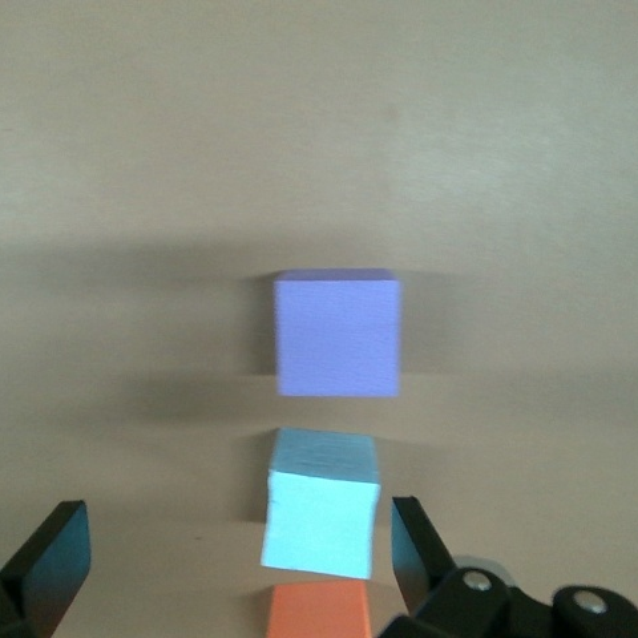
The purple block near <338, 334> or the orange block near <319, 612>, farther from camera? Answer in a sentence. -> Given the purple block near <338, 334> and the orange block near <319, 612>, the farther one from the lens is the orange block.
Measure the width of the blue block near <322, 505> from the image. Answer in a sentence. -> To grasp the blue block near <322, 505>, the gripper must open about 5.8cm.
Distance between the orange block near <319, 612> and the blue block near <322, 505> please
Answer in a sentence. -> A straight line from the orange block near <319, 612> to the blue block near <322, 505> would be 10.5cm long.
